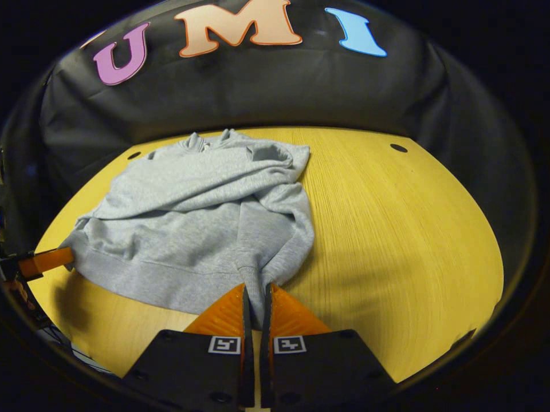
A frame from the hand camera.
<question>what is distance of the spot at pixel <216, 269> to the camera
Use cm.</question>
<answer>18.0 centimeters</answer>
<question>Compute the norm of the vector from the spot at pixel <387, 281> to the spot at pixel <395, 198>. Use cm.</question>
<answer>17.3 centimeters</answer>
<question>What depth does the camera see the spot at pixel <397, 232> at, in cm?</question>
<answer>21.3 centimeters</answer>
<question>Which one is deeper in the image, the spot at pixel <264, 286> or the spot at pixel <395, 198>?</question>
<answer>The spot at pixel <395, 198></answer>
<question>What distance separates the spot at pixel <387, 281> from the camera, in cm?</question>
<answer>16.1 centimeters</answer>
